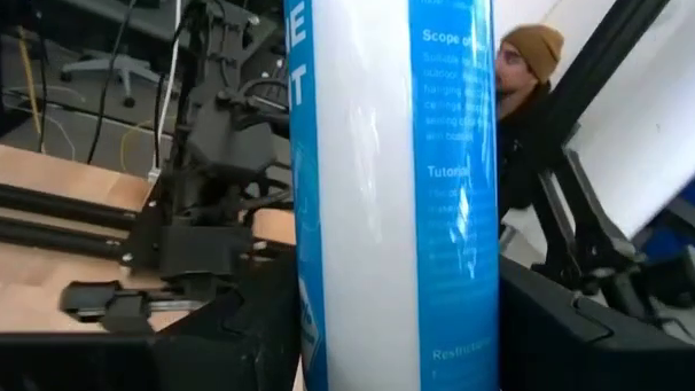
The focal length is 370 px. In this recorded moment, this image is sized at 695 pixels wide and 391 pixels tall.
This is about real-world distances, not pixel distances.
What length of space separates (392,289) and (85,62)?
10.543 feet

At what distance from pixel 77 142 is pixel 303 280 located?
2297 mm

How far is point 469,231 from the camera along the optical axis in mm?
72

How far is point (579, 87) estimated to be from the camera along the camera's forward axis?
393 mm

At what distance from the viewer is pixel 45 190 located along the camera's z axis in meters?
0.50

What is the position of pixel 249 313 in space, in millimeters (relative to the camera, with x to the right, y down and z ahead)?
(-18, 21, 66)

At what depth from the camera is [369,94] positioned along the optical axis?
69 millimetres

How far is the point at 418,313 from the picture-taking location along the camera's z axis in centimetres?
6.9

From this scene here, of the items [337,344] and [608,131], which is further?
[608,131]

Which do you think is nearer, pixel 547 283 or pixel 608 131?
pixel 547 283

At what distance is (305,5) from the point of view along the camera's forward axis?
0.07 meters

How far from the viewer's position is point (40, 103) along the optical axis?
2.01 meters

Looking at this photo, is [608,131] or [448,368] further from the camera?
[608,131]

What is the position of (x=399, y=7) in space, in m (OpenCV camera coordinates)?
(0.010, -0.034, 0.068)

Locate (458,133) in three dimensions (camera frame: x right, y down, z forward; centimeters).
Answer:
(2.1, -1.2, 7.1)

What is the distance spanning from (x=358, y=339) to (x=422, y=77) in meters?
0.05

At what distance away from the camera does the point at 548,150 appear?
0.43m

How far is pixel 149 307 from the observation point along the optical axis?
287 mm

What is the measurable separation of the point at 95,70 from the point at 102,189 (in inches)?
105.72

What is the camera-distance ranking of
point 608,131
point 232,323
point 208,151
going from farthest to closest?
point 608,131 → point 208,151 → point 232,323

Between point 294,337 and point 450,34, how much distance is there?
0.234 feet

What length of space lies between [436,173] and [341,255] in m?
0.02

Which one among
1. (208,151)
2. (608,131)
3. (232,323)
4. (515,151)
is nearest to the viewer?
(232,323)
